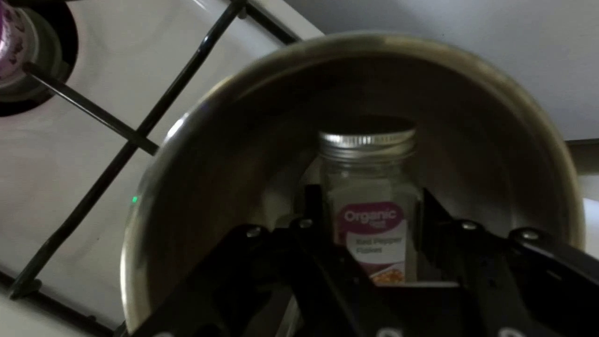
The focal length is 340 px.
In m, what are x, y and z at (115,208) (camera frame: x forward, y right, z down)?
(0.235, -0.127, 0.026)

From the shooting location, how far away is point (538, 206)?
146 millimetres

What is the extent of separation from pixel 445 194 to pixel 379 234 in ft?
0.197

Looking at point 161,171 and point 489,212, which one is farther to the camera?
point 489,212

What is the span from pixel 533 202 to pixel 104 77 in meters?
0.257

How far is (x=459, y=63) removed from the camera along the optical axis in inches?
4.56

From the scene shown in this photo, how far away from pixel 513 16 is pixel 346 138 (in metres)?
0.239

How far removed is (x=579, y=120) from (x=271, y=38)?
28.7 cm

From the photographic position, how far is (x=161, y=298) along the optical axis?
0.125 metres

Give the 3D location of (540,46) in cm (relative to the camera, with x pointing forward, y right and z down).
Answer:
(29.0, 20.1, -10.4)

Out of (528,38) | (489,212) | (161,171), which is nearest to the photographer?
(161,171)

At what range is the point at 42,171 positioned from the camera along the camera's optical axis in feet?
0.733

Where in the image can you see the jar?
(372, 192)

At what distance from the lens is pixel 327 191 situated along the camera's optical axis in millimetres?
140

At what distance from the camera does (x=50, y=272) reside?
22.0 centimetres

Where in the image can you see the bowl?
(472,141)

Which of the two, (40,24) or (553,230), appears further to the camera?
(40,24)

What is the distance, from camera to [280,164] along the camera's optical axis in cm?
16.8

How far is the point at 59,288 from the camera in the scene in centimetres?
22.0
